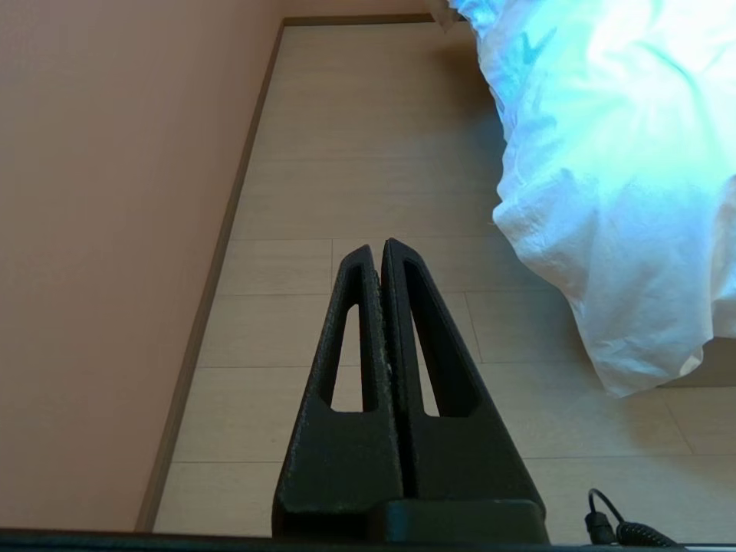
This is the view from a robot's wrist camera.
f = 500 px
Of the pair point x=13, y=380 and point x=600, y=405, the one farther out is point x=600, y=405.
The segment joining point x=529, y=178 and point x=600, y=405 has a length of 447 mm.
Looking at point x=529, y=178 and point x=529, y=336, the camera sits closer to point x=529, y=178.
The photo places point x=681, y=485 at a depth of 799 mm.
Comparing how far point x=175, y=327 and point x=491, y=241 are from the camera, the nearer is point x=175, y=327.
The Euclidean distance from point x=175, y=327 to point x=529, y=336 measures 683 mm.
